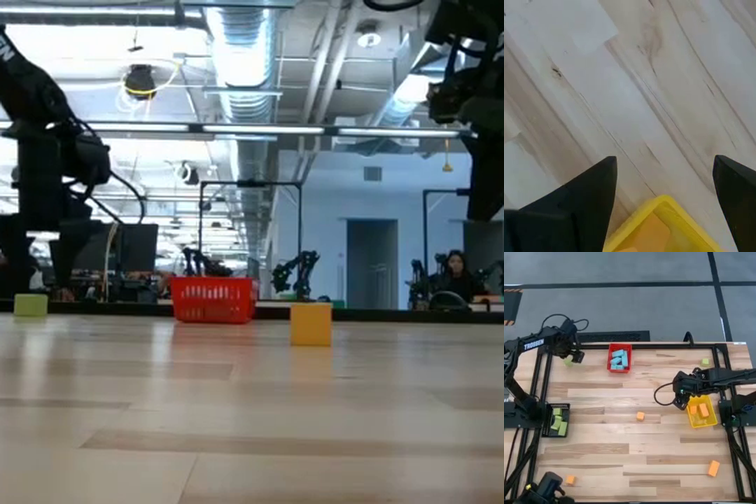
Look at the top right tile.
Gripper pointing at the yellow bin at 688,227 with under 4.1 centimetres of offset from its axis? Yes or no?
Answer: no
